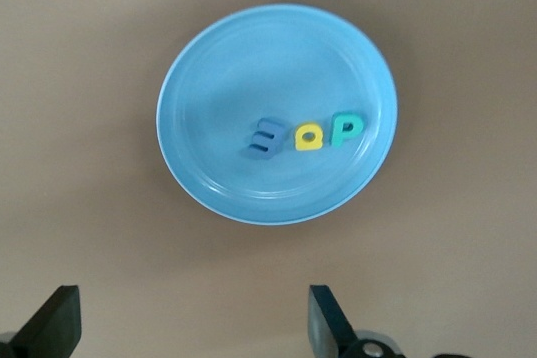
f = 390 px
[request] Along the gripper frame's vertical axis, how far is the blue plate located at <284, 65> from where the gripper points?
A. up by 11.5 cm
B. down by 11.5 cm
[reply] A
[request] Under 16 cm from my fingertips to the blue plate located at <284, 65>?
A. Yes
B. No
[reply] B
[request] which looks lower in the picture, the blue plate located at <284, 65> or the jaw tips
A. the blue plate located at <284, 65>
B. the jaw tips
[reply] B
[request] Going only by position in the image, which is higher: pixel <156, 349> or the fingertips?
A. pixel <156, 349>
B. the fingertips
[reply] B
